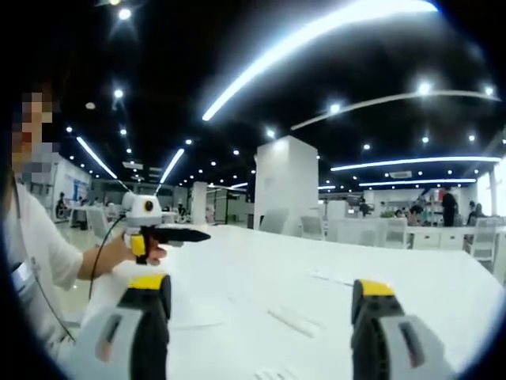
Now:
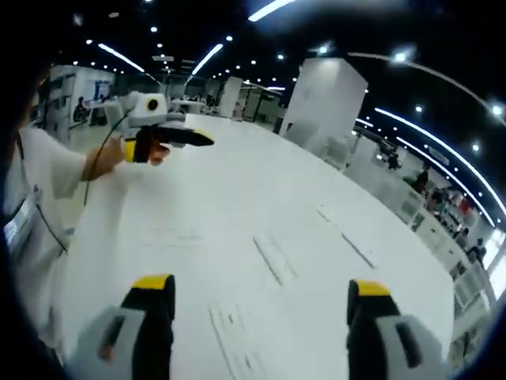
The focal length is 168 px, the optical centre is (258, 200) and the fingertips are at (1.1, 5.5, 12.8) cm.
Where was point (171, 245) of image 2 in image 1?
[193, 331]
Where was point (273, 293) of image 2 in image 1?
[308, 346]
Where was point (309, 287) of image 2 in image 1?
[337, 330]
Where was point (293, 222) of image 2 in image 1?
[298, 290]
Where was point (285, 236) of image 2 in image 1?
[294, 302]
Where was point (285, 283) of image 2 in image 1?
[315, 335]
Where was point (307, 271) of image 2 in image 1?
[329, 320]
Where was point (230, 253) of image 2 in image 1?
[252, 328]
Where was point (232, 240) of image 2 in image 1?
[249, 317]
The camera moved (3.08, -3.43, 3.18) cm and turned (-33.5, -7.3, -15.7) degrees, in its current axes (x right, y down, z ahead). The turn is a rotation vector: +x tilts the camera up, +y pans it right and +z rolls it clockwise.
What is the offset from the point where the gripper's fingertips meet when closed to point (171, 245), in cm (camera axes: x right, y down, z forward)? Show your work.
In image 1: (193, 331)
Lens distortion: too large to triangulate
Depth by eye ≈ 22.0 cm
Right of the camera ≈ -12.9 cm
Down from the camera ≈ 6.7 cm
Offset = (right, down, depth) − fingertips = (-12.9, 6.7, 22.0) − (1.1, 5.5, 12.8) = (-14.0, 1.2, 9.2) cm
Between the fingers? no
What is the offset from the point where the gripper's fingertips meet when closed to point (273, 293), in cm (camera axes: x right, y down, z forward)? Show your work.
In image 1: (308, 346)
Lens distortion: too large to triangulate
Depth by eye ≈ 20.7 cm
Right of the camera ≈ 2.2 cm
Down from the camera ≈ 12.9 cm
Offset = (right, down, depth) − fingertips = (2.2, 12.9, 20.7) − (1.1, 5.5, 12.8) = (1.1, 7.4, 7.9) cm
Between the fingers? no
